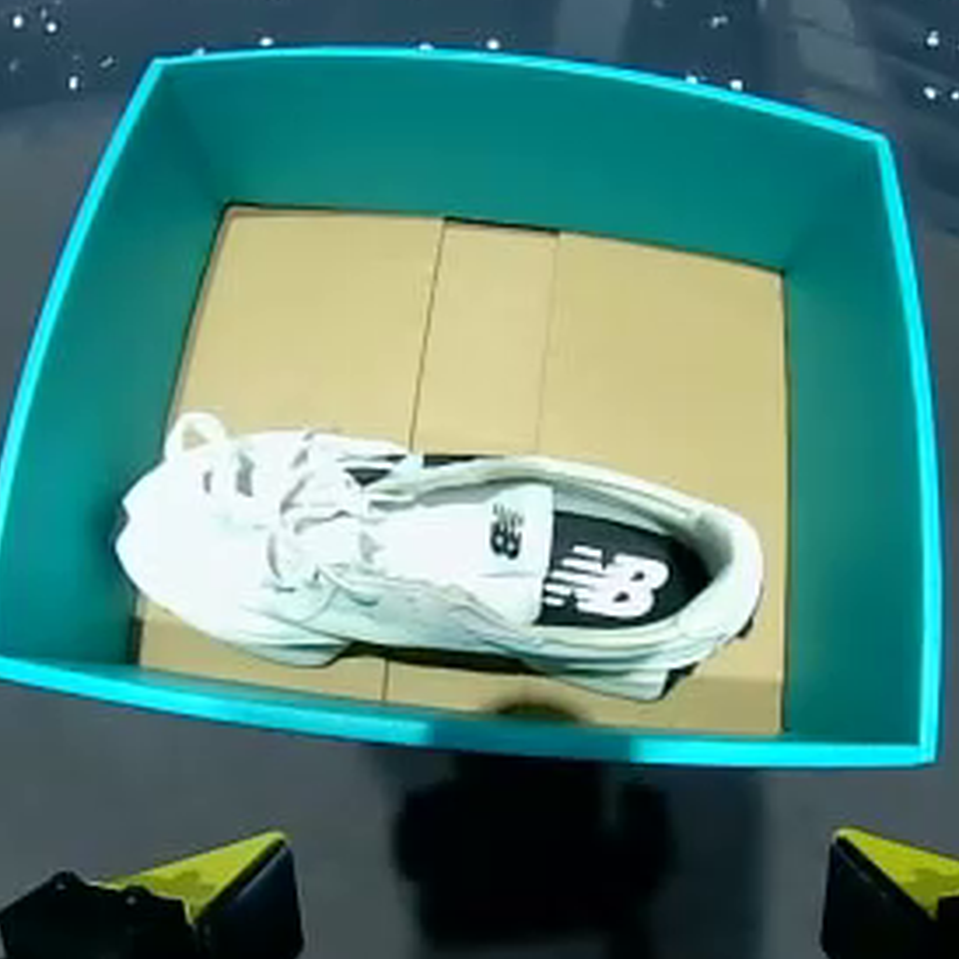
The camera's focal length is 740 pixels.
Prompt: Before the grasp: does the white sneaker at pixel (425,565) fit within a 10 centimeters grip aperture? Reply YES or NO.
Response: YES

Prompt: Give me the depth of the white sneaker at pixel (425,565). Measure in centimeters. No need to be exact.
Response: 28 centimeters

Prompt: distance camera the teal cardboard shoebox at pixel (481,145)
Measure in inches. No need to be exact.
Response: 13 inches

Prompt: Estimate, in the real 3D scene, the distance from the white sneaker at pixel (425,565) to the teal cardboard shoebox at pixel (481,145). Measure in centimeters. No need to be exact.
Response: 23 centimeters

